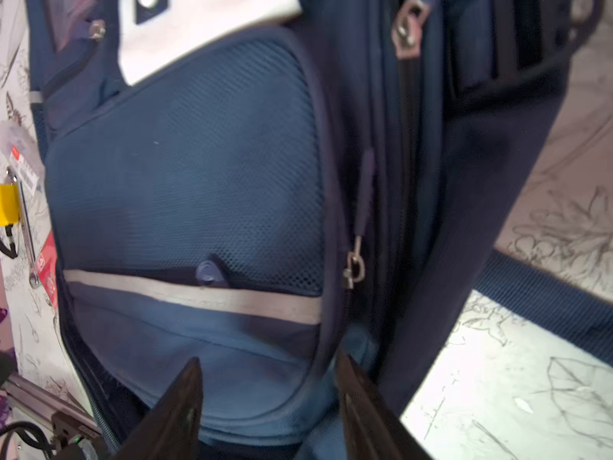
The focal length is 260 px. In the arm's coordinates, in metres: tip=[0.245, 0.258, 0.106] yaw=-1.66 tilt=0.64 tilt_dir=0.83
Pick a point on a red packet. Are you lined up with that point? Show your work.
Red packet: at (47, 257)
Where the gripper would land if lowered straight down: (283, 351)
Error right in the picture ≈ -0.396 m
Error up in the picture ≈ -0.017 m (measured parallel to the ground, though from here the point appears above the landing spot)
Picture right, in the arm's axes = (cos(yaw), sin(yaw)) = (cos(-1.66), sin(-1.66)) = (-0.089, -0.996)
Picture up, in the arm's axes = (-sin(yaw), cos(yaw)) = (0.996, -0.089)
Move = error right × picture right + error up × picture up = -0.396 × (-0.089, -0.996) + (-0.017) × (0.996, -0.089) = (0.018, 0.396) m
Goal = tip + move = (0.245, 0.258) + (0.018, 0.396) = (0.263, 0.654) m
Distance to move = √(0.018² + 0.396²) = 0.396 m
Lined up (within 0.02 m)? 0.396 ≥ 0.02, so no
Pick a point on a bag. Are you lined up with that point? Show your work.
Bag: at (282, 194)
Where the gripper would land if lowered straight down: (283, 351)
Error right in the picture ≈ 0.001 m
Error up in the picture ≈ 0.061 m
Picture right, in the arm's axes = (cos(yaw), sin(yaw)) = (cos(-1.66), sin(-1.66)) = (-0.089, -0.996)
Picture up, in the arm's axes = (-sin(yaw), cos(yaw)) = (0.996, -0.089)
Move = error right × picture right + error up × picture up = 0.001 × (-0.089, -0.996) + 0.061 × (0.996, -0.089) = (0.061, -0.006) m
Goal = tip + move = (0.245, 0.258) + (0.061, -0.006) = (0.306, 0.252) m
Distance to move = √(0.061² + (-0.006)²) = 0.061 m
Lined up (within 0.02 m)? 0.061 ≥ 0.02, so no
